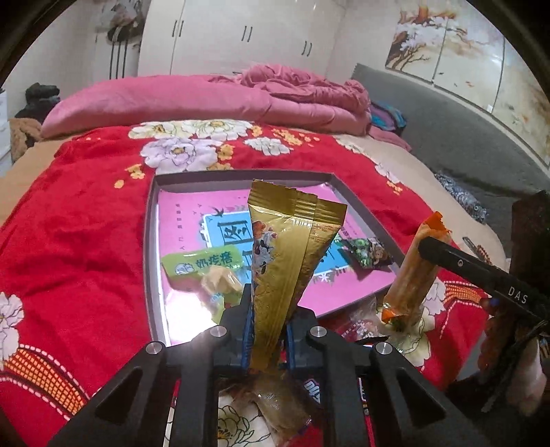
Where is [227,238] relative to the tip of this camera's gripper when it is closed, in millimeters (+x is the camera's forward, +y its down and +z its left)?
(111, -31, 50)

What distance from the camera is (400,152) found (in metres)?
1.05

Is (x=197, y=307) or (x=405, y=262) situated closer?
(x=405, y=262)

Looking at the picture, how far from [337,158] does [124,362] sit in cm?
54.3

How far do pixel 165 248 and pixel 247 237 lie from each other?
96mm

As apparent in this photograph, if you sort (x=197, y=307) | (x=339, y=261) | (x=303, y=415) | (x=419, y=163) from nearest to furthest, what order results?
(x=303, y=415) < (x=197, y=307) < (x=339, y=261) < (x=419, y=163)

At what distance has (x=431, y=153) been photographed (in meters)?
1.11

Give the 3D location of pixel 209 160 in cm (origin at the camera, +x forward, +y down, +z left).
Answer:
(34.7, -13.3, 10.9)

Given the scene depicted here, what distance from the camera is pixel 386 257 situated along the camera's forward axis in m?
0.26

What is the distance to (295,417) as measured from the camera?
11.2 centimetres

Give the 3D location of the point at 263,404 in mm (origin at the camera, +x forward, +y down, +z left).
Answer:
(118, 122, 6)

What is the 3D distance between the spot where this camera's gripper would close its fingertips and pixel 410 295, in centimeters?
12.4

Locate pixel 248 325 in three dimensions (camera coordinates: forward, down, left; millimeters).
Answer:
(83, 38, 9)

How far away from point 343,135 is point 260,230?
0.96 metres

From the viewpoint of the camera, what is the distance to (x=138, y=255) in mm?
190

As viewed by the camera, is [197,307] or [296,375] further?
[197,307]

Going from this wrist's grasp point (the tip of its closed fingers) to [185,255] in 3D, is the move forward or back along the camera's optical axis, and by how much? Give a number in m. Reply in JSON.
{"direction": "forward", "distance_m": 0.066}

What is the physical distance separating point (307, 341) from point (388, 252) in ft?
0.78

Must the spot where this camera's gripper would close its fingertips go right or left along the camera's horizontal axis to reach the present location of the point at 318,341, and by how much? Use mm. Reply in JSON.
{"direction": "right", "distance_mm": 18}

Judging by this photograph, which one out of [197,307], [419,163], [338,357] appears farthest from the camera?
[419,163]

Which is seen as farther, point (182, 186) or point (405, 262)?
point (182, 186)

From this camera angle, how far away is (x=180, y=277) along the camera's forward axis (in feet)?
0.58

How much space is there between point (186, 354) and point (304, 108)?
805 millimetres

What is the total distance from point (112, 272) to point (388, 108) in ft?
6.12

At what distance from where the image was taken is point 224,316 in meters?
0.09

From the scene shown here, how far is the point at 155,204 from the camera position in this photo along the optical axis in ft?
0.78

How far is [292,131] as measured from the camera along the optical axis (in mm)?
558
